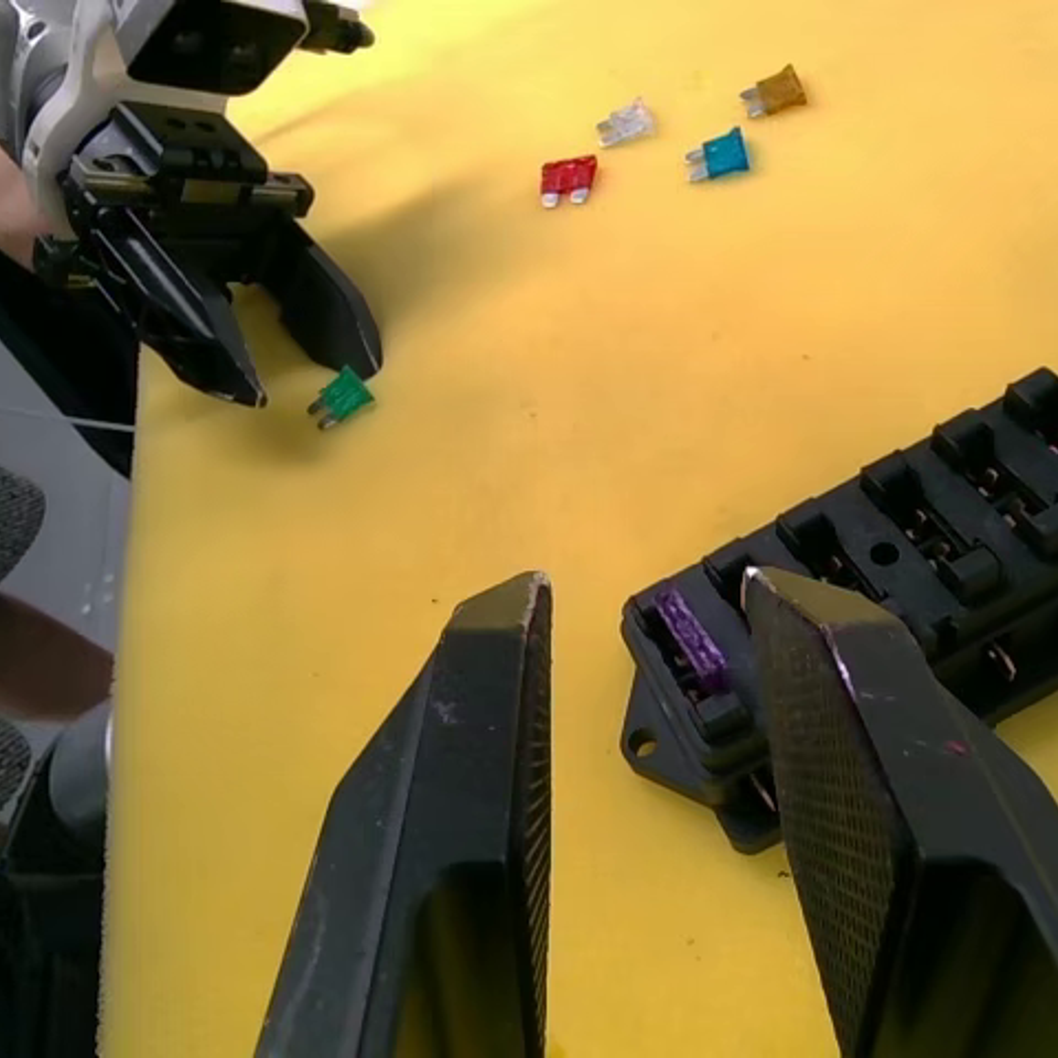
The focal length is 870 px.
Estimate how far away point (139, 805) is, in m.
0.20
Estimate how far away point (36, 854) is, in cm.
33.8
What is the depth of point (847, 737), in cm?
7.0
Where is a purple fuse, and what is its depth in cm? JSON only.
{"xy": [708, 662], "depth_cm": 14.5}
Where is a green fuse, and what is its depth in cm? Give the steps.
Pixel: (344, 395)
Endpoints: (319, 413), (362, 381)
Size in the image = sqrt((362 - 319)^2 + (413 - 381)^2) = 54 px
Physical size: about 1.6 cm
Depth = focal length * physical size / size in the image = 870 * 1.6 / 54 = 25.8 cm
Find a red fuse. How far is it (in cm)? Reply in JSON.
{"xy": [565, 177], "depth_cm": 29.7}
